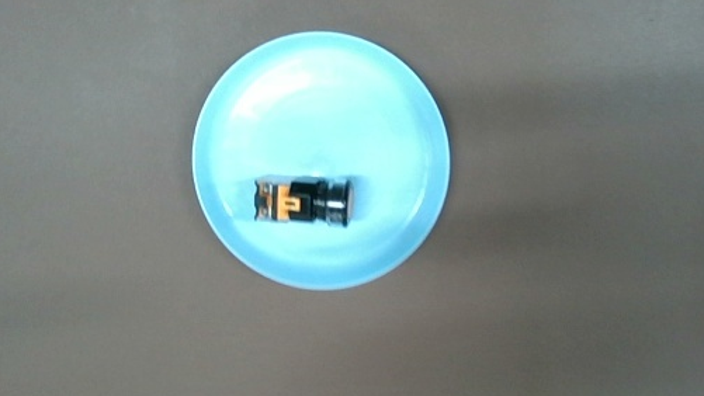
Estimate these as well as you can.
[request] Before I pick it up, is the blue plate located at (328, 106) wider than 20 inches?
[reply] Nope.
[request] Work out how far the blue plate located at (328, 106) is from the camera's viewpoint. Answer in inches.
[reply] 15.5 inches.
